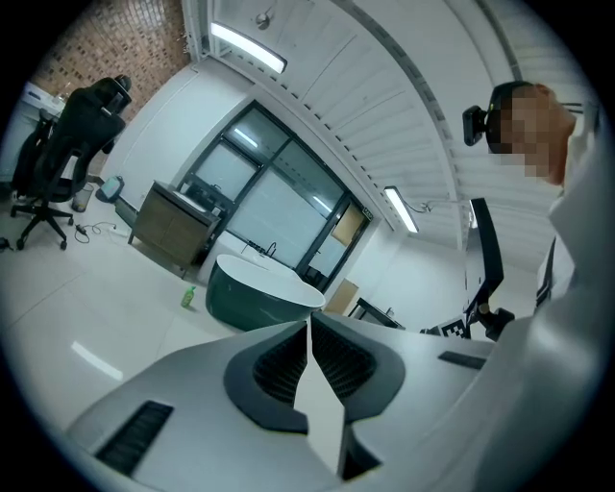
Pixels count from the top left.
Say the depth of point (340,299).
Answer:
306 cm
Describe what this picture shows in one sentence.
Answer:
A fisheye view over a gripper shows a bright room with a freestanding bathtub, an office chair, a wooden cabinet and, at the right, a person whose face is blurred out.
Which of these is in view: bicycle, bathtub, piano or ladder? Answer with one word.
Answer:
Bathtub
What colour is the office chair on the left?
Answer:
Black
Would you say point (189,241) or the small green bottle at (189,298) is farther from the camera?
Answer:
point (189,241)
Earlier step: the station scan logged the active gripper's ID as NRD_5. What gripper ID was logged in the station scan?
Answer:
The logged gripper ID was NRD_5.
